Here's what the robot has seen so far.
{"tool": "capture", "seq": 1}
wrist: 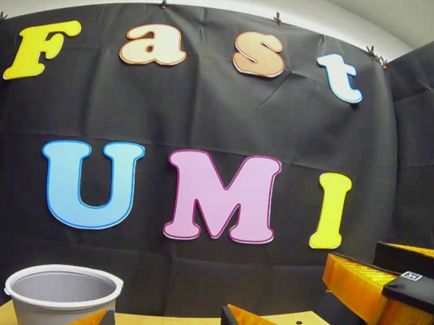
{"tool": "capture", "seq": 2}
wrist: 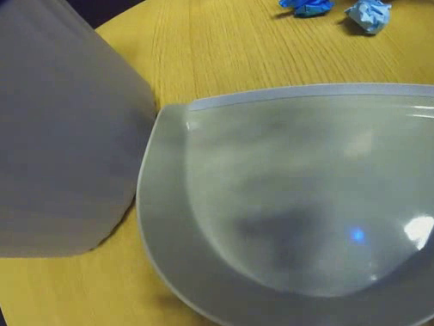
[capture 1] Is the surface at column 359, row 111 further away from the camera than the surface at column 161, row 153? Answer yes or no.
yes
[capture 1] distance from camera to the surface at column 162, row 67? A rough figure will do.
0.92 m
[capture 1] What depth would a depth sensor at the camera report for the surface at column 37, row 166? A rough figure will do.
0.74 m
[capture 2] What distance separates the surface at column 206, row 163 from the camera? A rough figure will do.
0.17 m
